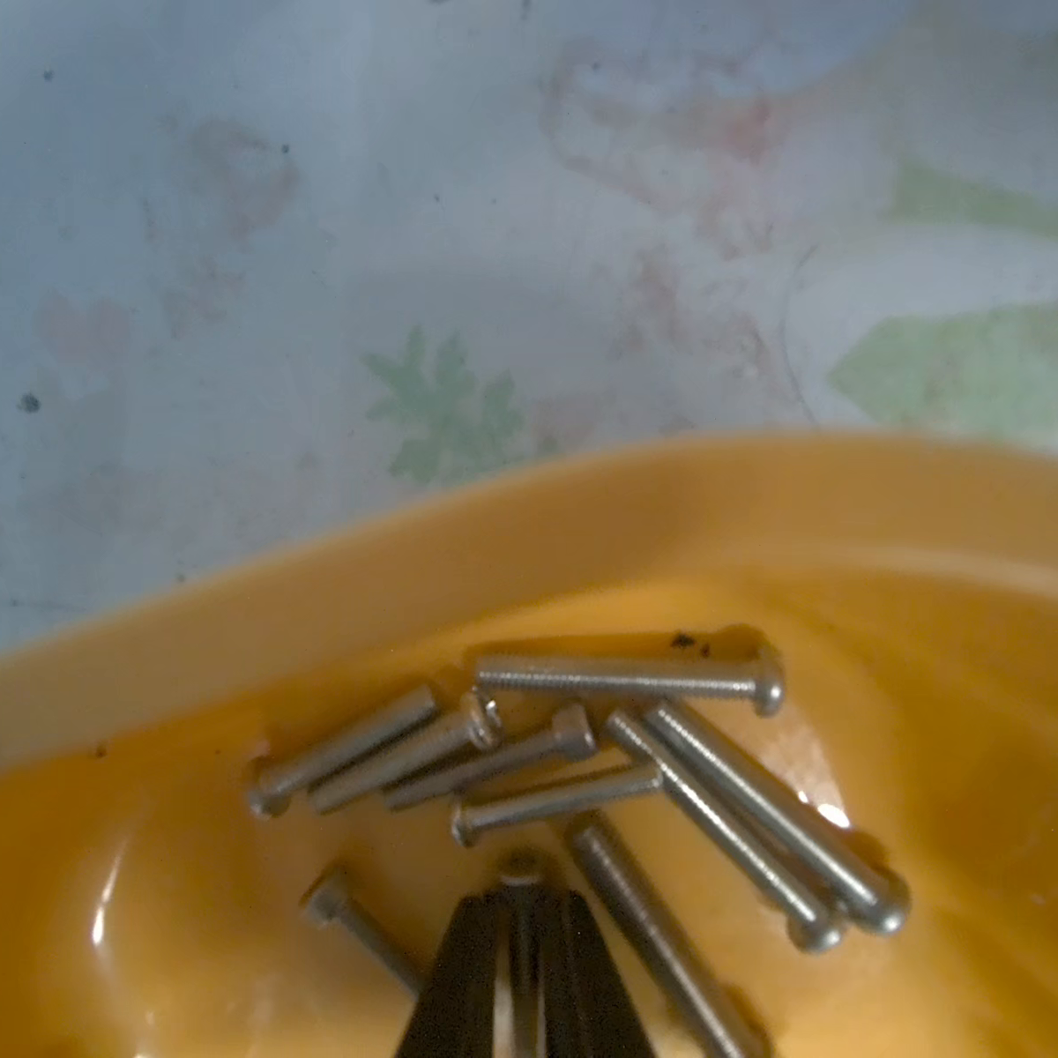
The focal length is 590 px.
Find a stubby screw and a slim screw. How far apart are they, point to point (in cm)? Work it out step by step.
Stubby screw: at (564, 740), depth ≈ 8.4 cm
Slim screw: at (816, 931), depth ≈ 8.0 cm
Difference in the image plane ≈ 4.1 cm
Depth difference = 8.4 − 8.0 = 0.4 cm
Distance = √(difference in the image plane² + depth difference²) = √(4.1² + 0.4²) = 4.1 cm
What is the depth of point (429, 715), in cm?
8.6
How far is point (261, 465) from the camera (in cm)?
9.1
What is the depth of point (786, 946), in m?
0.084
